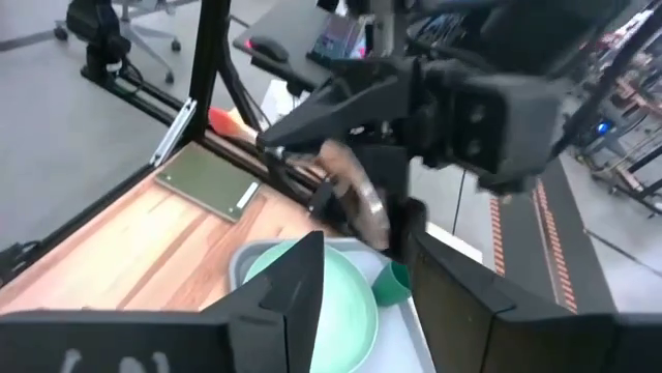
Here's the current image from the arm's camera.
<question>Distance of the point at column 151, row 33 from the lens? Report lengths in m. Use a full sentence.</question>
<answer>The point at column 151, row 33 appears at a camera distance of 2.355 m.</answer>
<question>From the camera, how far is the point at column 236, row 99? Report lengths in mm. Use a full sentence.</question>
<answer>The estimated depth of the point at column 236, row 99 from the camera is 706 mm.</answer>
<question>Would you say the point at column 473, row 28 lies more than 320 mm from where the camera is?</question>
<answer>no</answer>
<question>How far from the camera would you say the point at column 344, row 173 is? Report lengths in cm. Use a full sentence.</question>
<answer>The camera is separated from the point at column 344, row 173 by 17.7 cm.</answer>
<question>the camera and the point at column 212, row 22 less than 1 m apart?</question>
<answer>yes</answer>
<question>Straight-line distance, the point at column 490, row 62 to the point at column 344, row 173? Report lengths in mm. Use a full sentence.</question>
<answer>The point at column 344, row 173 lies at a distance from the point at column 490, row 62 of about 137 mm.</answer>
